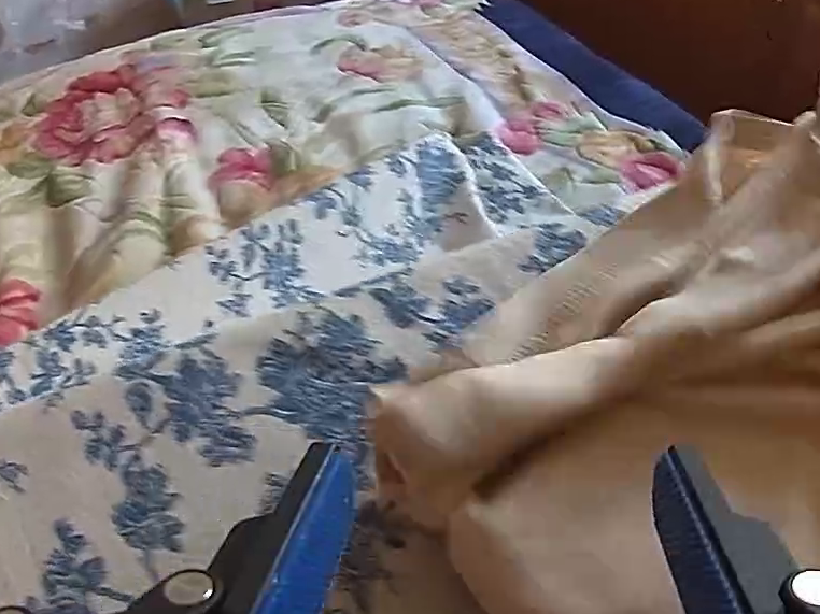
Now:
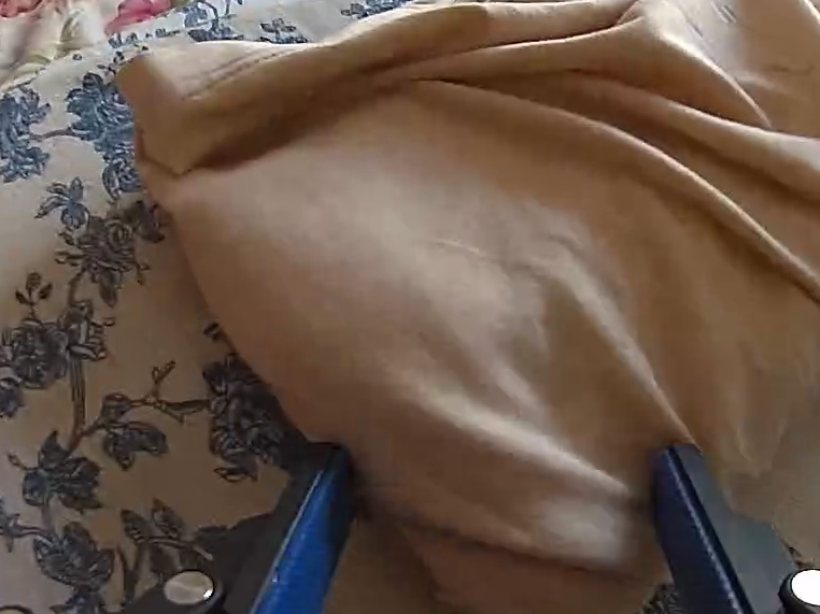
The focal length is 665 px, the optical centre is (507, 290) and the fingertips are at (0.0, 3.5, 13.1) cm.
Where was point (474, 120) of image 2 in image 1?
[715, 419]
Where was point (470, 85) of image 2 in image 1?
[708, 385]
